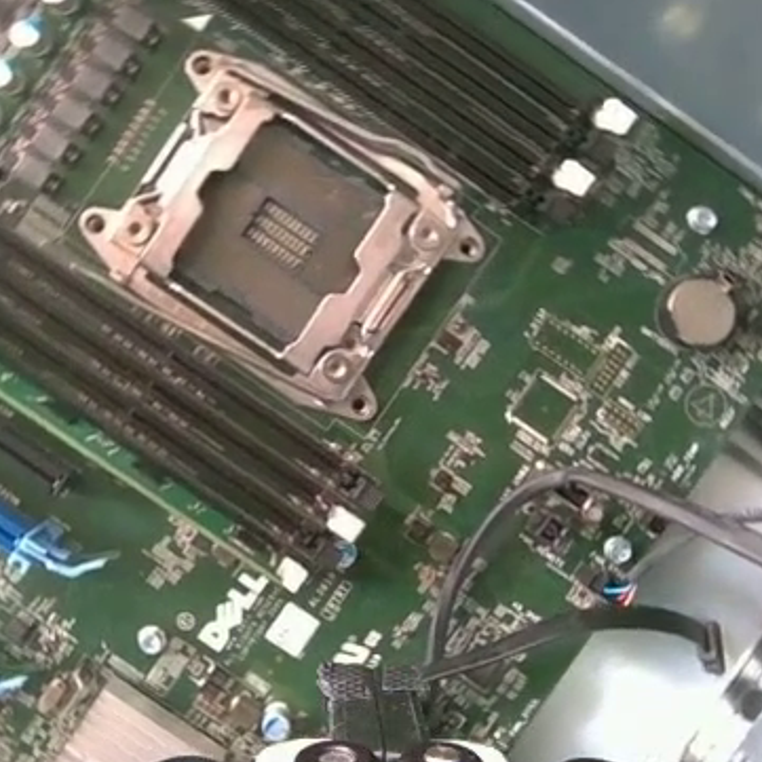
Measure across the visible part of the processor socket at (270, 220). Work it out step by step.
Actual size ≈ 8.3 cm
Endpoints: (165, 150), (403, 309)
Size in pixels = √((403 − 165)² + (309 − 150)²) = 286 px
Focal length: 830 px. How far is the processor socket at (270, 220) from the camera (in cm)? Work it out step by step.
Depth = focal length × actual size / size in pixels = 830 × 8.3 / 286 = 24.1 cm
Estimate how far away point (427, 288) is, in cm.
24.6
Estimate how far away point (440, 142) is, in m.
0.241
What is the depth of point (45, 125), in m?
0.236
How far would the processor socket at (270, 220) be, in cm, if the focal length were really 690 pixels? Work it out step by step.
Depth = focal length × actual size / size in pixels = 690 × 8.3 / 286 = 20.0 cm
